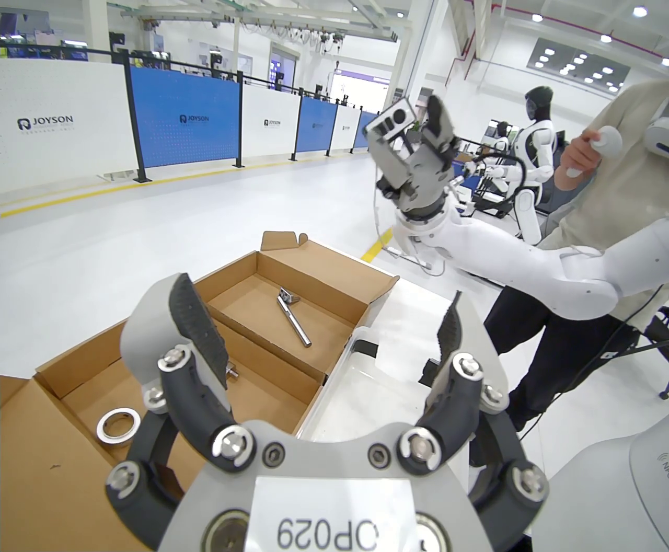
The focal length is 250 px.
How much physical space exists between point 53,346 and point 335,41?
23.059 ft

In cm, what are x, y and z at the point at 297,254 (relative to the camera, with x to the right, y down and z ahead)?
(-8.0, -7.6, 72.9)

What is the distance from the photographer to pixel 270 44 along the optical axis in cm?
483.7

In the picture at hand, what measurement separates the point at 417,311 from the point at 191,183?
297.0cm

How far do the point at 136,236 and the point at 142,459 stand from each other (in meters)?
2.221

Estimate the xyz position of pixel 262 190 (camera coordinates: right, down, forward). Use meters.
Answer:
(-0.754, -1.079, 2.973)

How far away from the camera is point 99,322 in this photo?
1.193m

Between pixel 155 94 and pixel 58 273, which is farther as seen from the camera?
pixel 155 94

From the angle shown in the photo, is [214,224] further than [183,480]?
Yes

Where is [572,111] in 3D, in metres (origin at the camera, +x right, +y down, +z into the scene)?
(5.236, -3.589, 4.764)

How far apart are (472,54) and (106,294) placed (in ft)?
26.596

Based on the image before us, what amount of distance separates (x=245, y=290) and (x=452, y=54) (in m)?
7.900

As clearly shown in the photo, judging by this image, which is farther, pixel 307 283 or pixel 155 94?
pixel 155 94

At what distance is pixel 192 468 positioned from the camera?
300 mm

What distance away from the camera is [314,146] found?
174.85 inches

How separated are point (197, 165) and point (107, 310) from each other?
2616 mm

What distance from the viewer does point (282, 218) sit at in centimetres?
247.3

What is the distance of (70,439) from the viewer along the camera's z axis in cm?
24.5

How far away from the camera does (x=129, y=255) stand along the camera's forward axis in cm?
162.1

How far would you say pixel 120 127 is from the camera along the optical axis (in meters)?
2.220

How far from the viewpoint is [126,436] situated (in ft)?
1.010

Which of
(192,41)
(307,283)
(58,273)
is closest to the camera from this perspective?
(307,283)

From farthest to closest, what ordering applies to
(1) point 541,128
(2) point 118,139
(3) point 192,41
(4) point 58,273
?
(3) point 192,41 → (2) point 118,139 → (1) point 541,128 → (4) point 58,273
